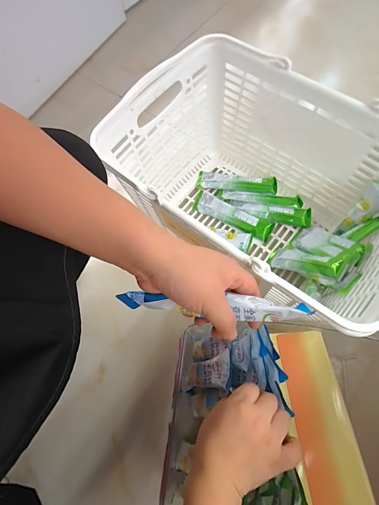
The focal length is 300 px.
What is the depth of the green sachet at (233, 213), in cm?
58.8
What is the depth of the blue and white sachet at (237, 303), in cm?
25.8
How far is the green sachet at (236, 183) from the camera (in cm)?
62.3
